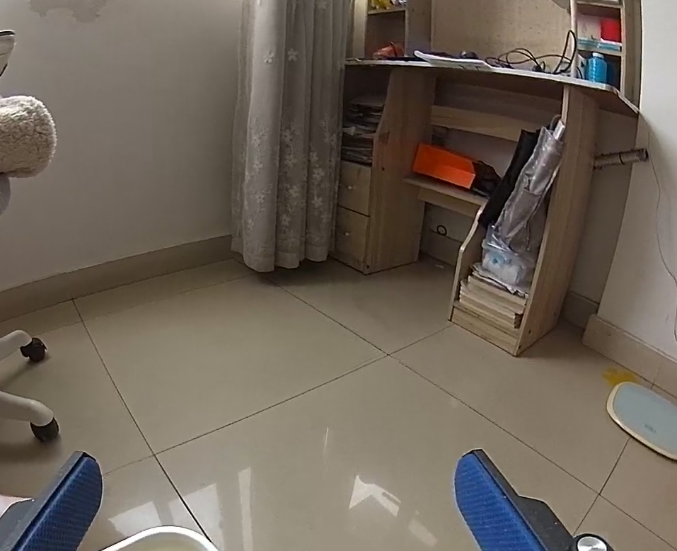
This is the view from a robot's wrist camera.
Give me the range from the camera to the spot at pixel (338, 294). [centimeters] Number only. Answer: 133.8
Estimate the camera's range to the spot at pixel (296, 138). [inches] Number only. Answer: 48.4
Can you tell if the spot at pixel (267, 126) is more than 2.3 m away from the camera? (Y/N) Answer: N
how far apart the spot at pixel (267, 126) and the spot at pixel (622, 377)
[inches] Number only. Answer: 48.2
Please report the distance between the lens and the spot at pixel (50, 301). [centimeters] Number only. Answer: 113.2
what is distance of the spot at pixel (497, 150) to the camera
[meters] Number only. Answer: 1.347
